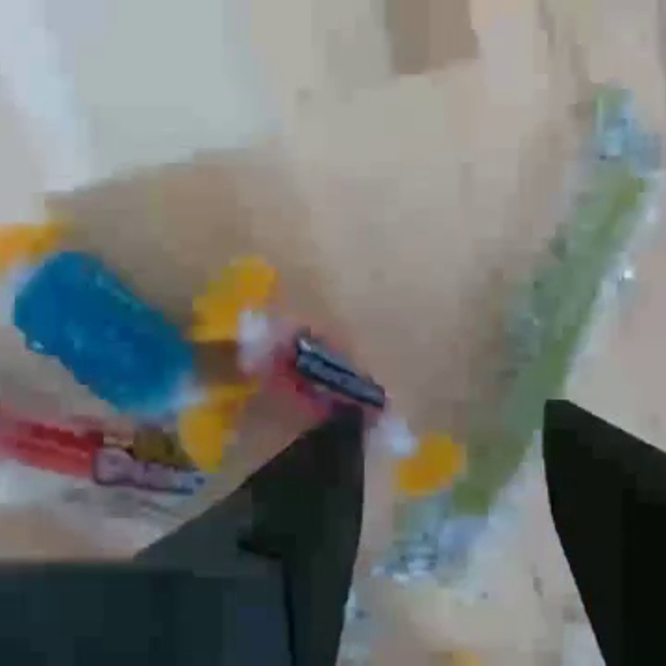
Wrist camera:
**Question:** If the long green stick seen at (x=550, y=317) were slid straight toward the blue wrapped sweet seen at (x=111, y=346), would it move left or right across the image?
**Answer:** left

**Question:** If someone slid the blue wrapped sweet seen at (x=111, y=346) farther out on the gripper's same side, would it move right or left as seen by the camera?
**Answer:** left

